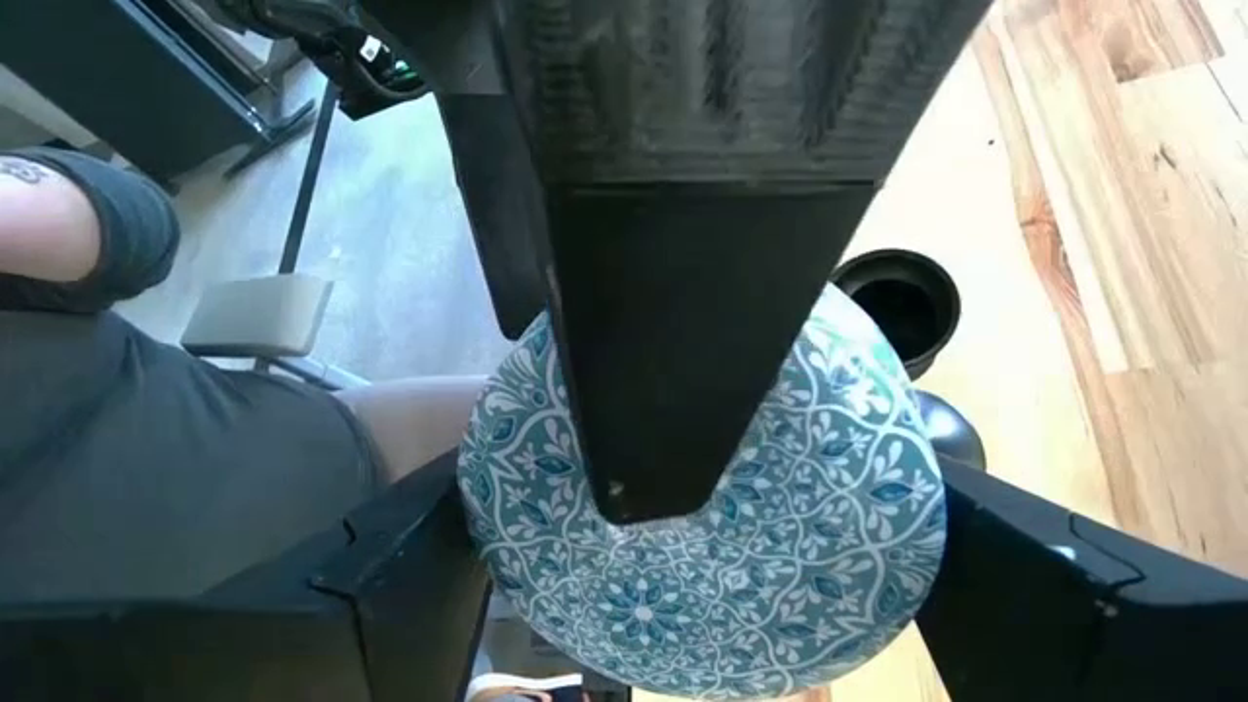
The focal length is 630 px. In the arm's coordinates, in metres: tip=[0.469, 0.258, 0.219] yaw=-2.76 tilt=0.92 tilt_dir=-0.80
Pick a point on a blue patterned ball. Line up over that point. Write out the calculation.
Blue patterned ball: pixel (780, 523)
Spot straight below the gripper: (697, 456)
Gap right in the image ≈ 0.020 m
Gap up in the image ≈ -0.018 m
Image right, in the arm's axes = (cos(yaw), sin(yaw)) = (cos(-2.76), sin(-2.76)) = (-0.928, -0.372)
Image up, in the arm's axes = (-sin(yaw), cos(yaw)) = (0.372, -0.928)
Move = gap right · image right + gap up · image up = 0.020 · (-0.928, -0.372) + (-0.018) · (0.372, -0.928) = (-0.025, 0.009) m
Target = tip + move = (0.469, 0.258) + (-0.025, 0.009) = (0.444, 0.267) m
Distance to move = √((-0.025)² + 0.009²) = 0.027 m
Already lined up (within 0.02 m)? 0.027 ≥ 0.02, so no
